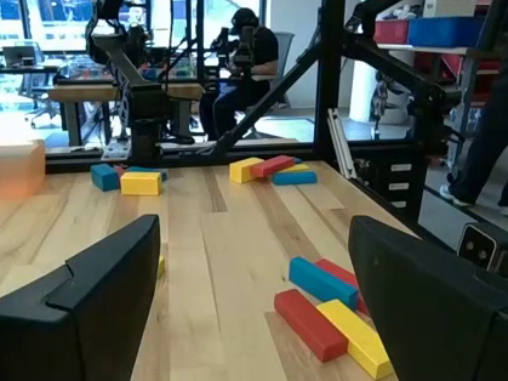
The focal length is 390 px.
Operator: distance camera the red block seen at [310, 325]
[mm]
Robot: Estimated at 325 mm.
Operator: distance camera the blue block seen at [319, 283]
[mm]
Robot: Estimated at 377 mm.
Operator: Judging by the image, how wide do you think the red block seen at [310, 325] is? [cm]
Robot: I'd put it at 2.6 cm.
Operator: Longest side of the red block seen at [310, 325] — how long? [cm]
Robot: I'd guess 7.5 cm.
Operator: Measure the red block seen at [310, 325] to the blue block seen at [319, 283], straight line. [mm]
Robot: Close to 60 mm.
